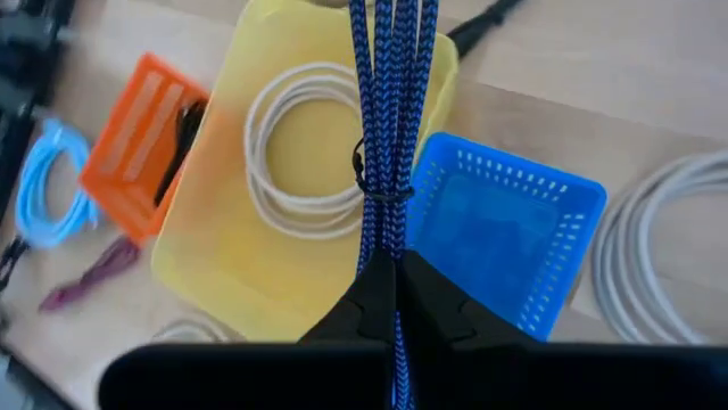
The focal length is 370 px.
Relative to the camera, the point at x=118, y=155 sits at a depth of 0.380 metres.
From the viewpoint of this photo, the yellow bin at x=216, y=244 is 0.369 metres away.
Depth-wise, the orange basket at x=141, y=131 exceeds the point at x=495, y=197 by 0.103 metres.
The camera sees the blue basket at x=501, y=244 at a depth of 0.281 metres.
